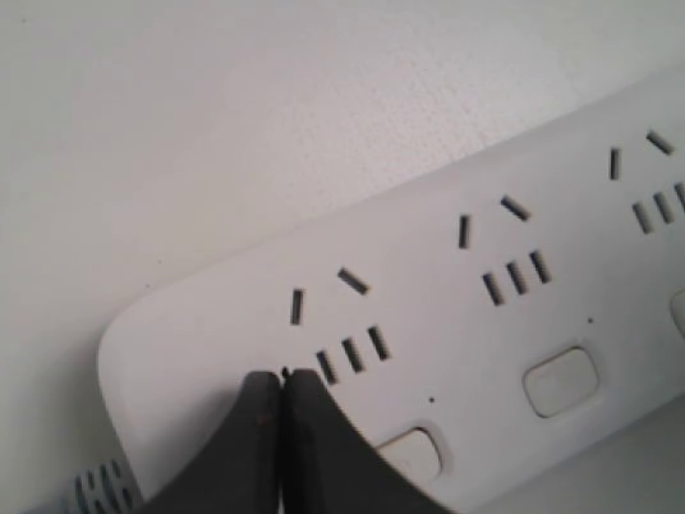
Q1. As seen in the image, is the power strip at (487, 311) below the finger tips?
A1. No.

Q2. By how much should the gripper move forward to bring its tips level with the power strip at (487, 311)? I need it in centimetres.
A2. ~2.8 cm.

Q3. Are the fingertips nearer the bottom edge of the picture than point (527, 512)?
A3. No.

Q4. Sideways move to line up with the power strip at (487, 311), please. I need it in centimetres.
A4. Right: 4.6 cm.

